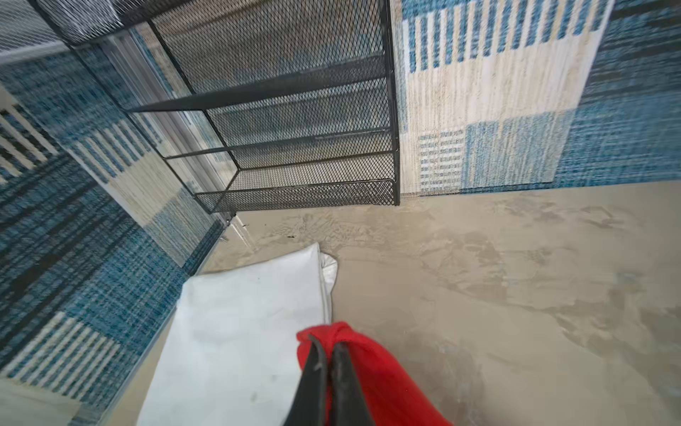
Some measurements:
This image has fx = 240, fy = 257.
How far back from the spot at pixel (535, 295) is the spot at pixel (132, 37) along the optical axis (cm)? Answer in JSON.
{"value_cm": 10.0}
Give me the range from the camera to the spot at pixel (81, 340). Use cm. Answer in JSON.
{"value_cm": 33.2}
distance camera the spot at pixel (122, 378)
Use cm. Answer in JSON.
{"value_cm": 37.8}
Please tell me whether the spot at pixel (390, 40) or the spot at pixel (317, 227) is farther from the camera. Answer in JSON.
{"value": "spot at pixel (317, 227)"}
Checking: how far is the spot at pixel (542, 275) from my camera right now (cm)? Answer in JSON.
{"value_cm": 27.7}
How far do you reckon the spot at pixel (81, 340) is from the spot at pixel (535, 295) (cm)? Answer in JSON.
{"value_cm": 58.4}
